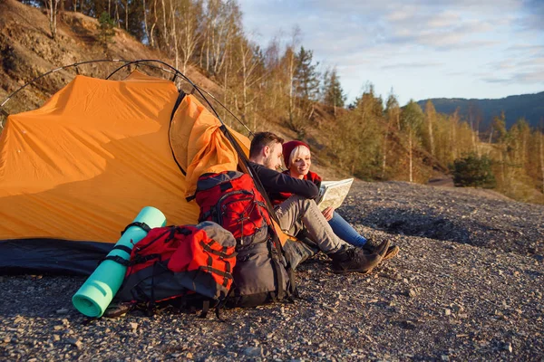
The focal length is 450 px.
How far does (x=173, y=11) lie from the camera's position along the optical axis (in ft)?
97.9

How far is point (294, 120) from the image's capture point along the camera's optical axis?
1553 inches

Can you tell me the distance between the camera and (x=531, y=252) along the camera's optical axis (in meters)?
7.44

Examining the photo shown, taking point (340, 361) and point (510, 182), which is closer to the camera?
point (340, 361)

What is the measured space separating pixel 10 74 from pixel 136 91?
67.4 feet

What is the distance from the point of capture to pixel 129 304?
374 cm

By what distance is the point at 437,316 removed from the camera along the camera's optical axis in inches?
159

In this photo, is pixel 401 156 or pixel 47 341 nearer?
pixel 47 341

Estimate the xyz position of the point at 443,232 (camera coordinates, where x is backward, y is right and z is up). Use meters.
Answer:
(-8.58, 3.26, -0.97)

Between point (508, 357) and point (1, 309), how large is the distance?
13.6 feet

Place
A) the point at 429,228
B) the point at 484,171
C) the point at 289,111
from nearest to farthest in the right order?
the point at 429,228
the point at 484,171
the point at 289,111

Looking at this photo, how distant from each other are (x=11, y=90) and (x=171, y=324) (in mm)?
21795

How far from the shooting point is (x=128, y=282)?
12.3ft

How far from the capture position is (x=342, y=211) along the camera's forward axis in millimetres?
10547

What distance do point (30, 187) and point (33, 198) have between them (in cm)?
14

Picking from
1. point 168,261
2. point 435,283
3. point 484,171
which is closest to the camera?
point 168,261

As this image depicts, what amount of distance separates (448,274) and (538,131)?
65.0m

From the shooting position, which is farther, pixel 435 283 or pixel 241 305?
pixel 435 283

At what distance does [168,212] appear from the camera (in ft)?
16.5

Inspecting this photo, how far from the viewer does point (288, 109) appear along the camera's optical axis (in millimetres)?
40281

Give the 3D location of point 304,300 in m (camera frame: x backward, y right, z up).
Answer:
(-4.22, 0.30, -1.12)

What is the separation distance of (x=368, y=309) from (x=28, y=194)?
381cm

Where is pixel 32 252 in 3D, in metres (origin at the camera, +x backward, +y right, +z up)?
(-4.94, -2.62, -0.79)
